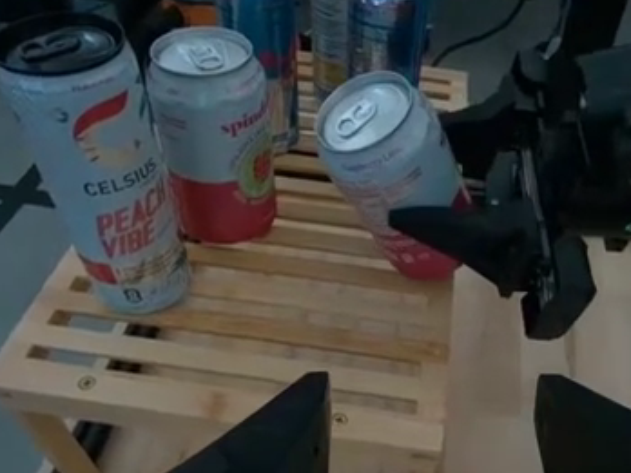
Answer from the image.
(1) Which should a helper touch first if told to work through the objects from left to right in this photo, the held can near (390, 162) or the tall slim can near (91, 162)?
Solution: the tall slim can
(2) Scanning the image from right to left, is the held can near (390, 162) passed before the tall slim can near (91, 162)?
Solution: yes
